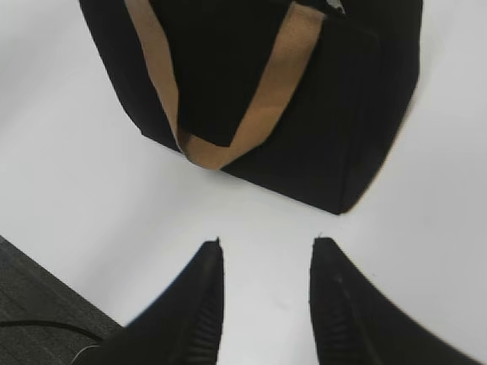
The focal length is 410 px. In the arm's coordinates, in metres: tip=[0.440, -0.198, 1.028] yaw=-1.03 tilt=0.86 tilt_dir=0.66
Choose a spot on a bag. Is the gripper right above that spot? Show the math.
Bag: pixel (278, 93)
Where the gripper would land: (304, 339)
Error right in the picture ≈ -0.005 m
Error up in the picture ≈ 0.157 m
Picture right, in the arm's axes = (cos(yaw), sin(yaw)) = (cos(-1.03), sin(-1.03)) = (0.515, -0.857)
Picture up, in the arm's axes = (-sin(yaw), cos(yaw)) = (0.857, 0.515)
Move = error right · picture right + error up · picture up = -0.005 · (0.515, -0.857) + 0.157 · (0.857, 0.515) = (0.132, 0.085) m
New position = tip + move = (0.440, -0.198) + (0.132, 0.085) = (0.572, -0.113) m
Length of the move = √(0.132² + 0.085²) = 0.157 m
Lined up (within 0.02 m)? 0.157 ≥ 0.02, so no
